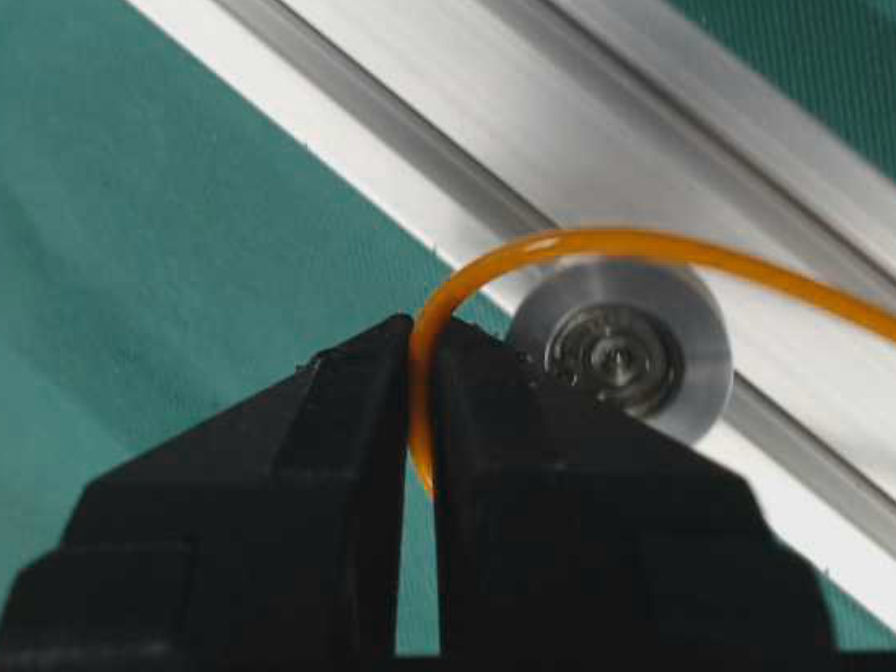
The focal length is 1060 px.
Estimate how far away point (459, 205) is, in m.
0.188
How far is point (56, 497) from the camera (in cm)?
25.7
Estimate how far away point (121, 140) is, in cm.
23.2
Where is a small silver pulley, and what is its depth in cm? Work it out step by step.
Position in the image: (628, 331)
Edges: (528, 297), (732, 373)
Apparent size = sqrt((732 - 528)^2 + (373 - 297)^2) = 218 px
True size ≈ 3.0 cm
Depth = focal length * true size / apparent size = 1060 * 3.0 / 218 = 14.6 cm
